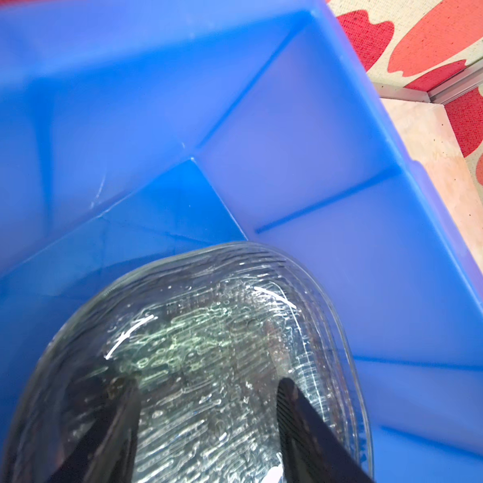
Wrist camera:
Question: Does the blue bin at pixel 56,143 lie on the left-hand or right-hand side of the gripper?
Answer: left

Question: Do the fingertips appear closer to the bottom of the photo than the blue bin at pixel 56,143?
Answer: yes

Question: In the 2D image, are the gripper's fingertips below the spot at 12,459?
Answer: no

